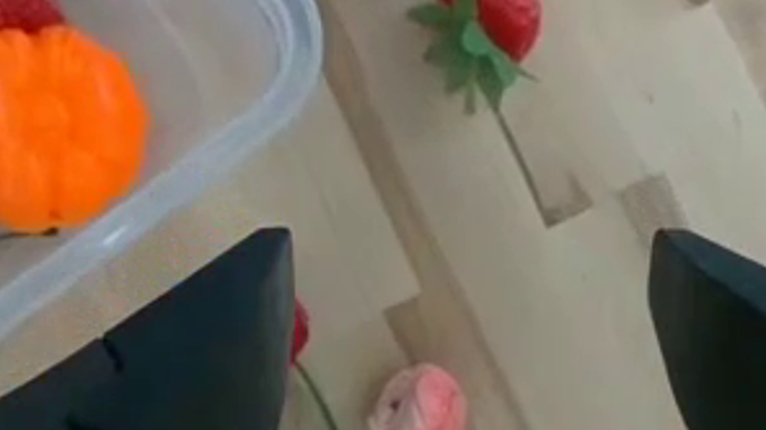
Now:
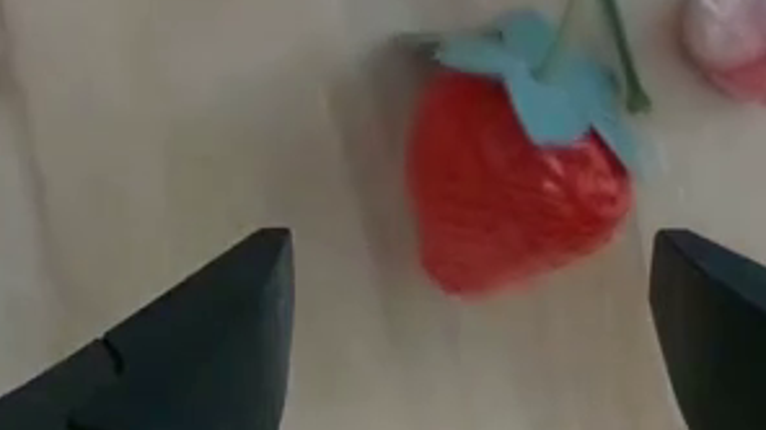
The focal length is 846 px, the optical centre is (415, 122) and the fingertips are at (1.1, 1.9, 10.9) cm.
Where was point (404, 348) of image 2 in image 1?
out of view
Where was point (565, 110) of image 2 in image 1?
out of view
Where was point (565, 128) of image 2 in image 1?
out of view
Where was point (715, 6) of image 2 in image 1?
[375, 427]
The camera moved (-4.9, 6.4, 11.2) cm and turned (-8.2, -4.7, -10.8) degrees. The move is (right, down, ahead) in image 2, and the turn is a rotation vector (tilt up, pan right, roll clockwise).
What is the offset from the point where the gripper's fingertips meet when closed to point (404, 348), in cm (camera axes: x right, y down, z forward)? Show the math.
In image 1: out of view, so can't triangulate
Depth by eye ≈ 13.3 cm
Right of the camera = (x − centre x) × depth / focal length = (404 − 415) × 13.3 / 846 = -0.2 cm
Down from the camera = (y − centre y) × depth / focal length = (348 − 122) × 13.3 / 846 = 3.6 cm
From the fingertips = (right, down, depth) − fingertips = (-0.2, 3.6, 13.3) − (1.1, 1.9, 10.9) = (-1.3, 1.7, 2.4) cm
Between the fingers? no
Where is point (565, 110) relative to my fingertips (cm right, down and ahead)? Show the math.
In image 1: out of view, so can't triangulate
Depth by eye ≈ 10.5 cm
Right of the camera = (x − centre x) × depth / focal length = (565 − 415) × 10.5 / 846 = 1.9 cm
Down from the camera = (y − centre y) × depth / focal length = (110 − 122) × 10.5 / 846 = -0.1 cm
From the fingertips = (right, down, depth) − fingertips = (1.9, -0.1, 10.5) − (1.1, 1.9, 10.9) = (0.8, -2.0, -0.4) cm
Between the fingers? no
